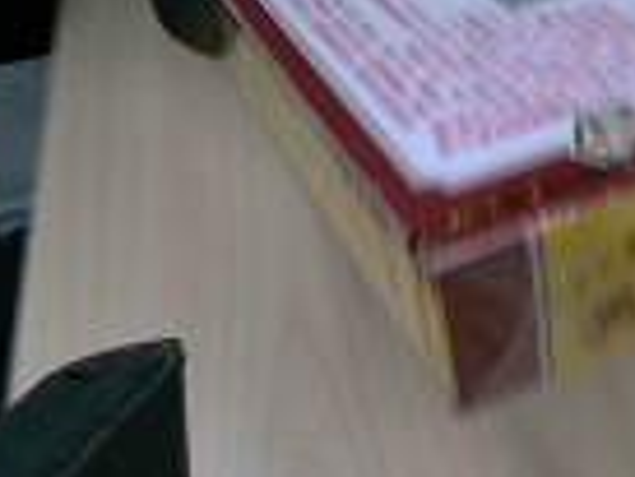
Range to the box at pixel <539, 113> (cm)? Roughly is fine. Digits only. 12
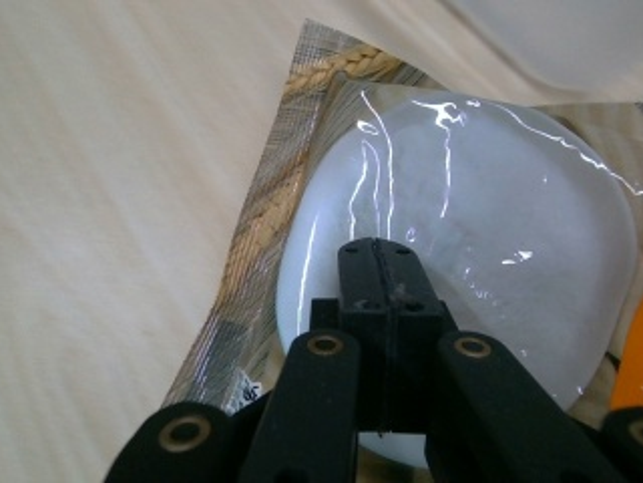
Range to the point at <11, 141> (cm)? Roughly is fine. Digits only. 16
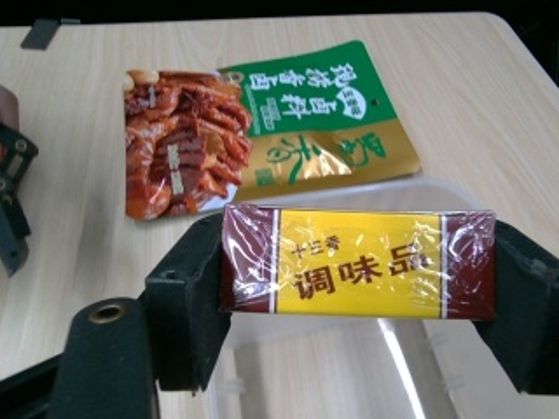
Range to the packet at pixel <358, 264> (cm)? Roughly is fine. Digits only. 8
